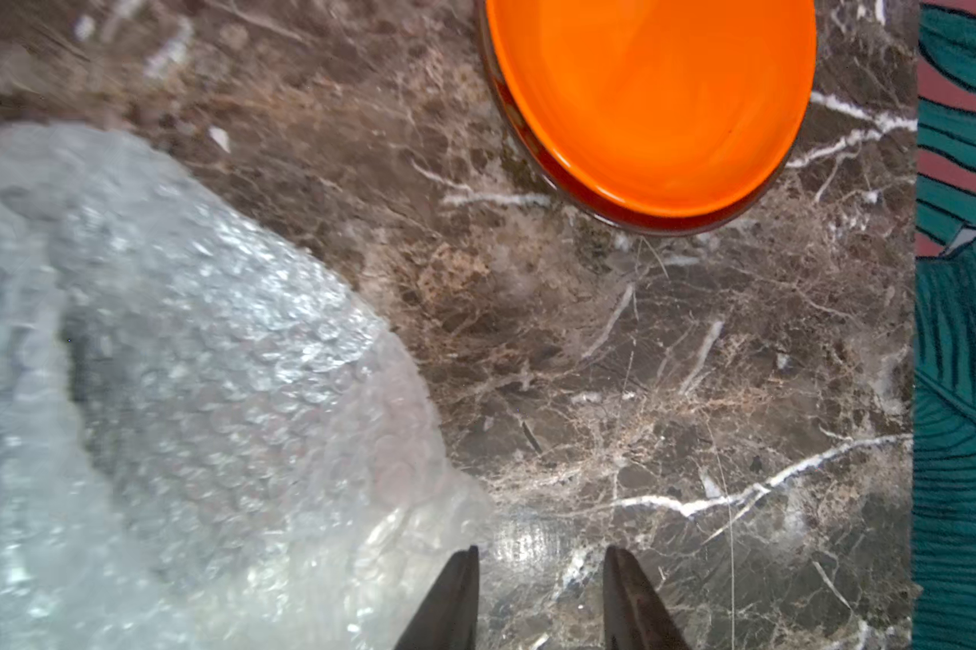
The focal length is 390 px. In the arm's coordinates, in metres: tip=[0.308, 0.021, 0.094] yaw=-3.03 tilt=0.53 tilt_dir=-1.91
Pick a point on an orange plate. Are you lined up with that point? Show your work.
Orange plate: pixel (648, 100)
Spot straight below the gripper: (494, 471)
Offset right in the picture: about 0.066 m
Offset up in the picture: about 0.158 m
Picture right, in the arm's axes = (cos(yaw), sin(yaw)) = (cos(-3.03), sin(-3.03)) = (-0.994, -0.111)
Picture up, in the arm's axes = (-sin(yaw), cos(yaw)) = (0.111, -0.994)
Move = offset right * picture right + offset up * picture up = 0.066 * (-0.994, -0.111) + 0.158 * (0.111, -0.994) = (-0.048, -0.164) m
Target = tip + move = (0.308, 0.021) + (-0.048, -0.164) = (0.260, -0.143) m
Length of the move = sqrt((-0.048)^2 + (-0.164)^2) = 0.171 m
Lined up (within 0.02 m)? 0.171 >= 0.02, so no
